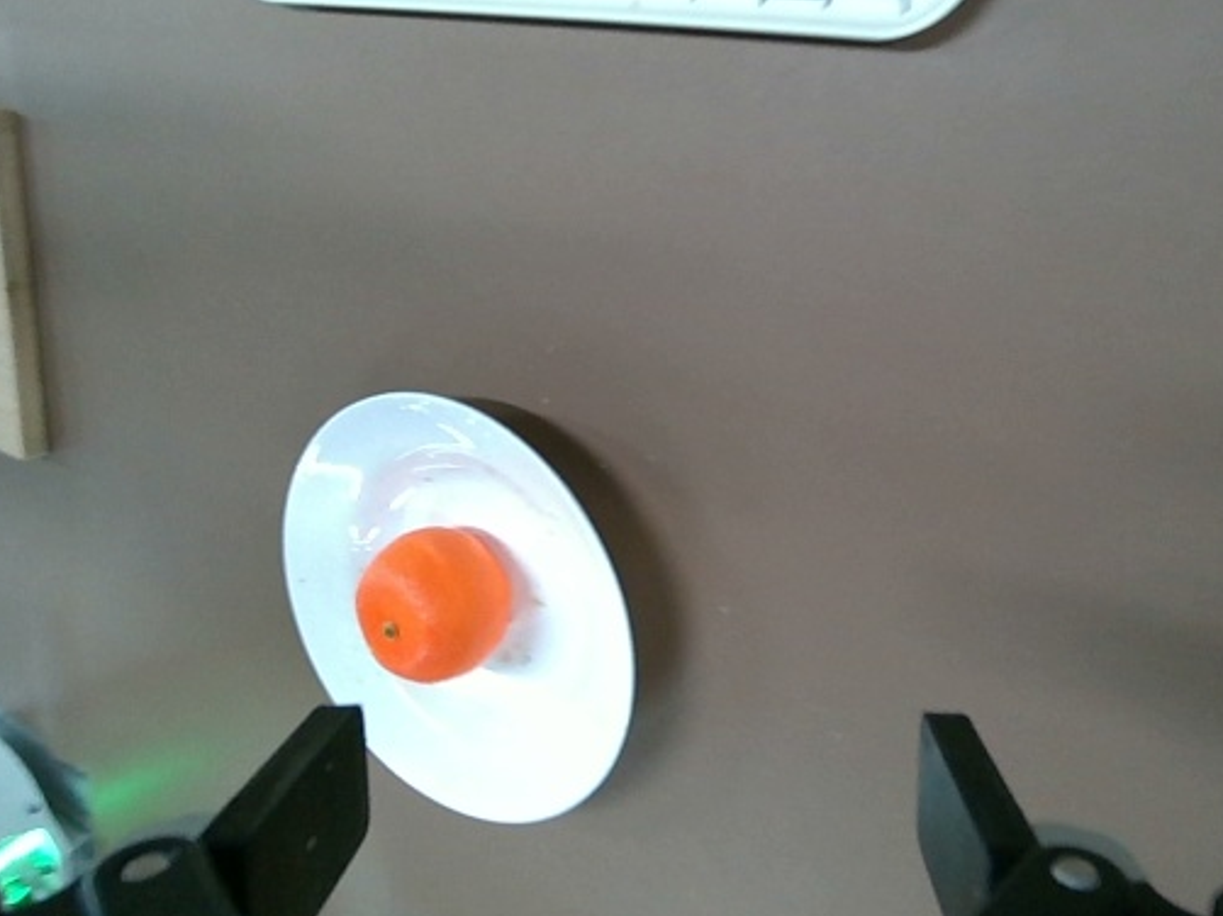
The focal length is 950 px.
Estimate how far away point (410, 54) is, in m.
0.441
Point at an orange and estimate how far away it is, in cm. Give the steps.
Location: (432, 600)
Opposite edges: (364, 631), (504, 575)
Size in the image = √((504 − 364)² + (631 − 575)²) = 151 px
Physical size ≈ 6.8 cm
Depth = focal length × physical size ÷ size in the image = 950 × 6.8 ÷ 151 = 42.8 cm
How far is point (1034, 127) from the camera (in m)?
0.325
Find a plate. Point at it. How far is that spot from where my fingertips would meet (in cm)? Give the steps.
Where the fingertips would meet: pixel (650, 734), depth ≈ 16.4 cm
Plate: pixel (507, 741), depth ≈ 47.9 cm
Forward = object depth − fingertip depth = 47.9 − 16.4 = 31.5 cm
Right of the fingertips ≈ -9.4 cm
Down from the fingertips ≈ 11.9 cm
Straight-line distance = √(forward² + right² + down²) = √(31.5² + (-9.4)² + 11.9²) = 35.0 cm
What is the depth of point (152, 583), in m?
0.637
